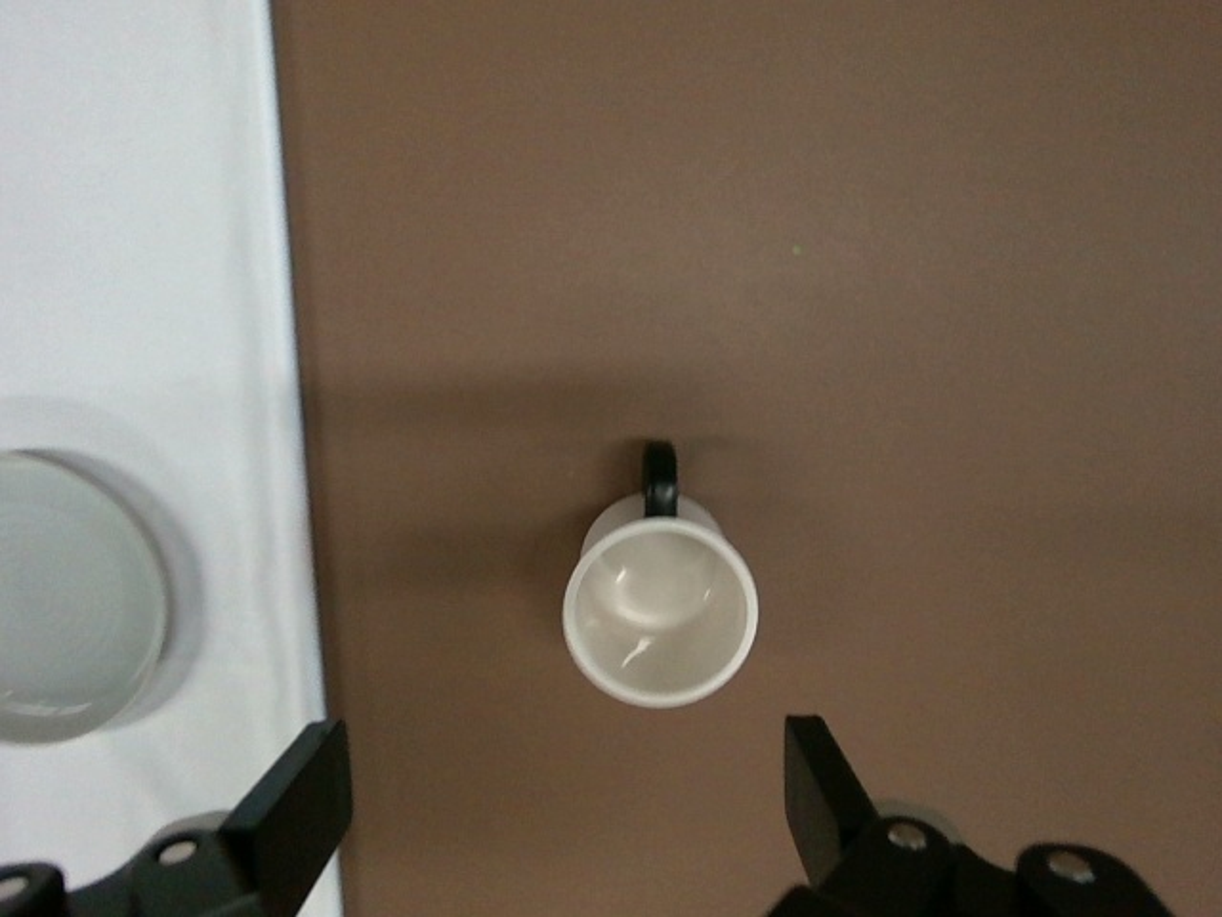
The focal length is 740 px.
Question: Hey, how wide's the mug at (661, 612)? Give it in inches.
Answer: Approx. 3.7 in.

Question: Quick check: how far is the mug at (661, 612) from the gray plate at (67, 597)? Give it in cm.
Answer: Approx. 36.4 cm.

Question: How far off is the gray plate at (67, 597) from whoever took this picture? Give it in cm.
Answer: Approx. 44.9 cm.

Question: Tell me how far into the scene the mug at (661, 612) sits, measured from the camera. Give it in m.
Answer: Approx. 0.440 m.

